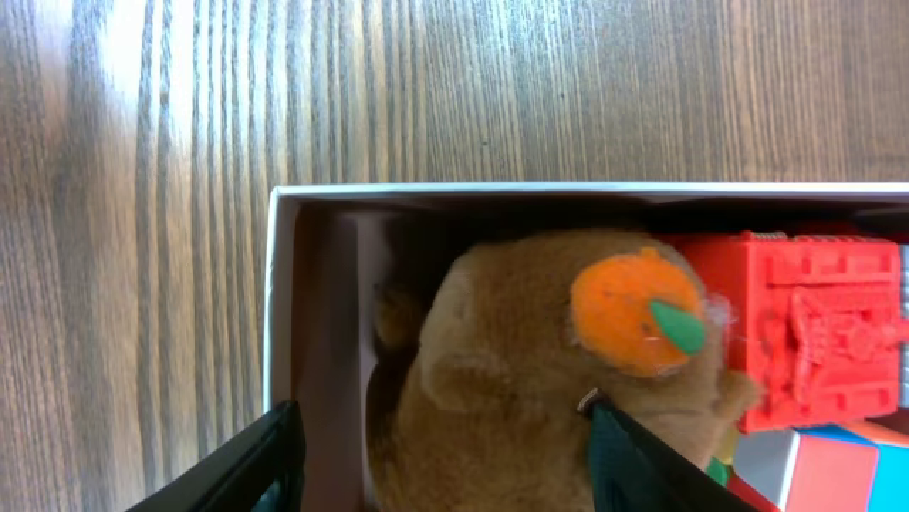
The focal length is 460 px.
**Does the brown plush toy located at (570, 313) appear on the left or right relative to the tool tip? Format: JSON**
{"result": "right"}

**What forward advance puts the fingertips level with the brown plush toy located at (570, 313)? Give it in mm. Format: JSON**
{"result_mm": 13}

